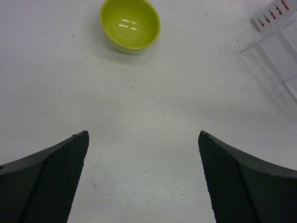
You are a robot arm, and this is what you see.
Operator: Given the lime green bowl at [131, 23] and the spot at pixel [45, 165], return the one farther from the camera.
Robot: The lime green bowl at [131, 23], by depth.
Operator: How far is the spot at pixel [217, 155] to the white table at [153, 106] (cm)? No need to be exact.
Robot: That's roughly 27 cm.
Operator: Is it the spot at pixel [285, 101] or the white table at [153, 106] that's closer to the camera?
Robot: That's the white table at [153, 106].
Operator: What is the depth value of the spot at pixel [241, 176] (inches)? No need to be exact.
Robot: Maybe 3 in.
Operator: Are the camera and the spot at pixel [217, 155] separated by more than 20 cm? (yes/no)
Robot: No.
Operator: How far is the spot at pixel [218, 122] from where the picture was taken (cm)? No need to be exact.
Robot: Maybe 41 cm.
